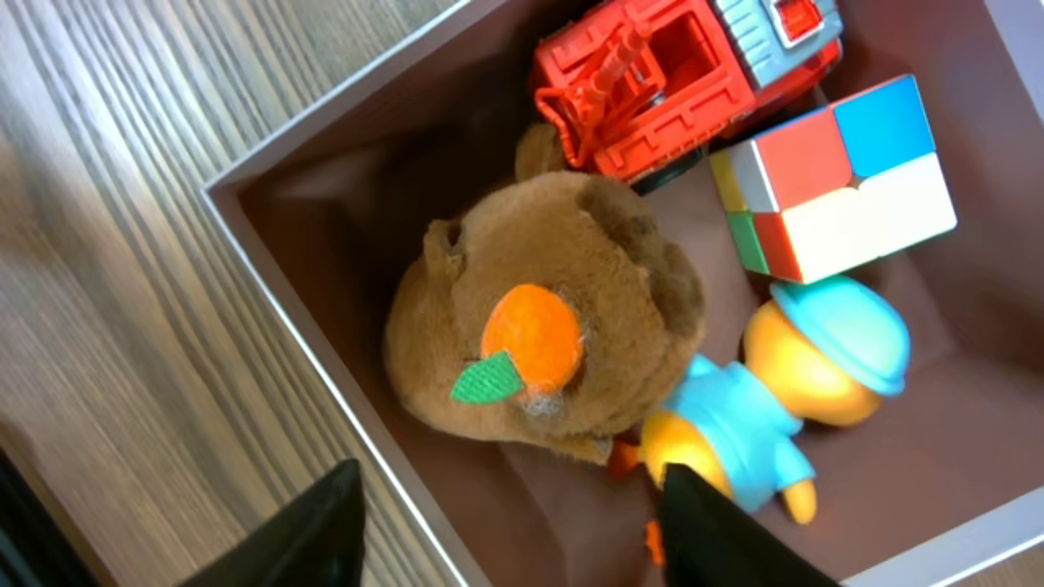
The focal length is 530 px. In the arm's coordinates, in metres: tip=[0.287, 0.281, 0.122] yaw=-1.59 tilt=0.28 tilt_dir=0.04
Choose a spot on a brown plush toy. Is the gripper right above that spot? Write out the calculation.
Brown plush toy: at (592, 349)
Spot straight below the gripper: (524, 329)
Error right in the image ≈ 0.016 m
Error up in the image ≈ 0.018 m (measured parallel to the ground, though from here the point appears below the landing spot)
Image right, in the arm's axes = (cos(yaw), sin(yaw)) = (cos(-1.59), sin(-1.59)) = (-0.019, -1.000)
Image up, in the arm's axes = (-sin(yaw), cos(yaw)) = (1.000, -0.019)
Move = error right × image right + error up × image up = 0.016 × (-0.019, -1.000) + 0.018 × (1.000, -0.019) = (0.018, -0.016) m
New position = tip + move = (0.287, 0.281) + (0.018, -0.016) = (0.305, 0.265) m
Length of the move = √(0.018² + (-0.016)²) = 0.024 m
Lined up (within 0.02 m)? 0.024 ≥ 0.02, so no
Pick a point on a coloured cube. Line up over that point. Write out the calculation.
Coloured cube: at (832, 185)
Spot straight below the gripper: (524, 329)
Error right in the image ≈ 0.094 m
Error up in the image ≈ 0.058 m
Image right, in the arm's axes = (cos(yaw), sin(yaw)) = (cos(-1.59), sin(-1.59)) = (-0.019, -1.000)
Image up, in the arm's axes = (-sin(yaw), cos(yaw)) = (1.000, -0.019)
Move = error right × image right + error up × image up = 0.094 × (-0.019, -1.000) + 0.058 × (1.000, -0.019) = (0.056, -0.095) m
New position = tip + move = (0.287, 0.281) + (0.056, -0.095) = (0.343, 0.186) m
Length of the move = √(0.056² + (-0.095)²) = 0.110 m
Lined up already (within 0.02 m)? 0.110 ≥ 0.02, so no
